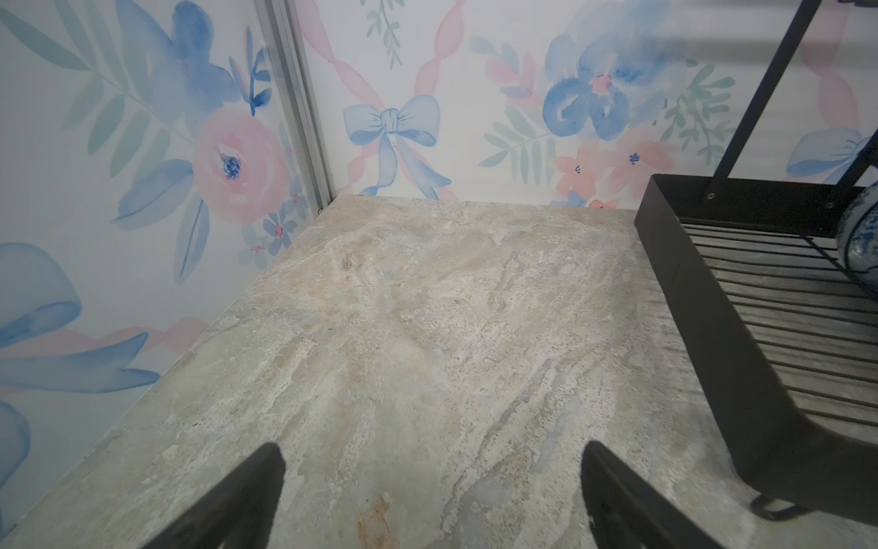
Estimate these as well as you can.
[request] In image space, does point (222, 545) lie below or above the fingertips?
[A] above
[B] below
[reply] [B] below
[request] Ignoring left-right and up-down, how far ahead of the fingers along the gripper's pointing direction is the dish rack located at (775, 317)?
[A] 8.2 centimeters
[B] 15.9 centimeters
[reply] [B] 15.9 centimeters
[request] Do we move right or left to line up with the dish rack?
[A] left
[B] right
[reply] [B] right
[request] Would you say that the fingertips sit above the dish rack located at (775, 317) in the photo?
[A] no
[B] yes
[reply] [A] no
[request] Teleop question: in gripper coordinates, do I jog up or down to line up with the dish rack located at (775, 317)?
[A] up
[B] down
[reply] [B] down
